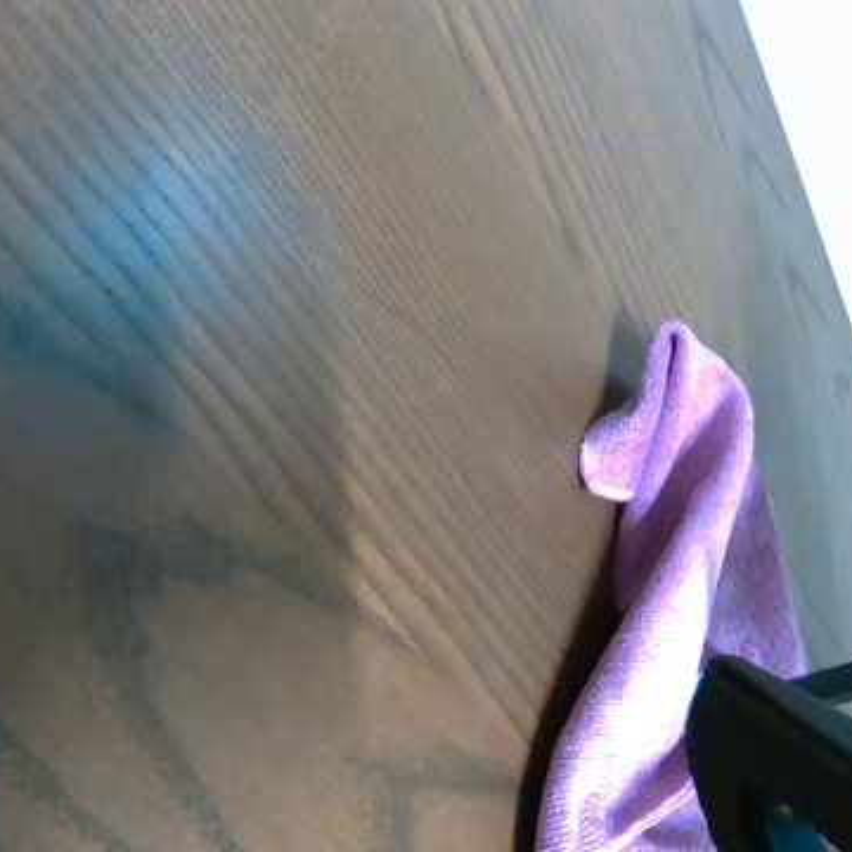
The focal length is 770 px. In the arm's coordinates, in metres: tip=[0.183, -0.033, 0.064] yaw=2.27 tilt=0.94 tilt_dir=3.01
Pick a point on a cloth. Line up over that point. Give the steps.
Cloth: at (701, 578)
Going straight down, the gripper lands at: (34, 630)
Error right in the image ≈ 0.236 m
Error up in the image ≈ 0.003 m
Image right, in the arm's axes = (cos(yaw), sin(yaw)) = (cos(2.27), sin(2.27)) = (-0.644, 0.765)
Image up, in the arm's axes = (-sin(yaw), cos(yaw)) = (-0.765, -0.644)
Move = error right * image right + error up * image up = 0.236 * (-0.644, 0.765) + 0.003 * (-0.765, -0.644) = (-0.154, 0.179) m
Goal = tip + move = (0.183, -0.033) + (-0.154, 0.179) = (0.029, 0.146) m
Distance to move = sqrt((-0.154)^2 + 0.179^2) = 0.236 m
Lined up to begin with (within 0.02 m)? 0.236 >= 0.02, so no
